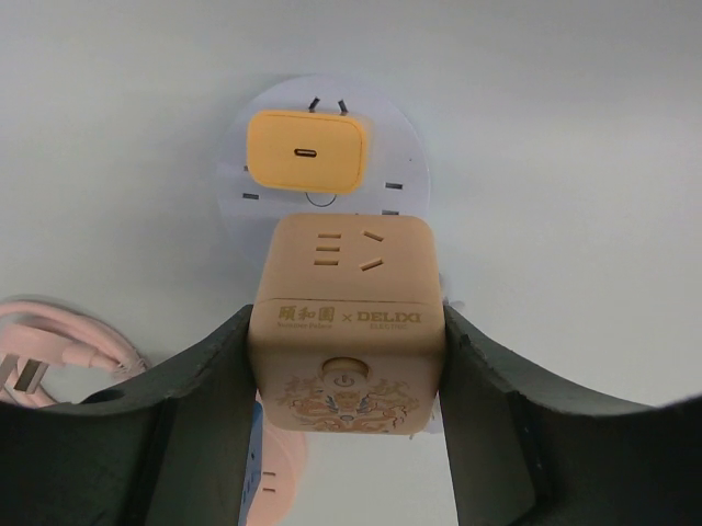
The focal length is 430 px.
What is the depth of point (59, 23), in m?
0.209
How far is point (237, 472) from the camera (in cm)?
11.3
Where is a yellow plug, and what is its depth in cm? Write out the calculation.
Pixel: (298, 150)
Edge pixels: (247, 146), (367, 156)
Apparent size = √((367 − 247)² + (156 − 146)²) = 120 px
Actual size ≈ 4.2 cm
Depth = focal length × actual size / apparent size = 430 × 4.2 / 120 = 15.1 cm
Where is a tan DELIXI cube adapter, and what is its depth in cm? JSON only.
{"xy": [347, 336], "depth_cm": 11.4}
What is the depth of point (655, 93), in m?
0.200
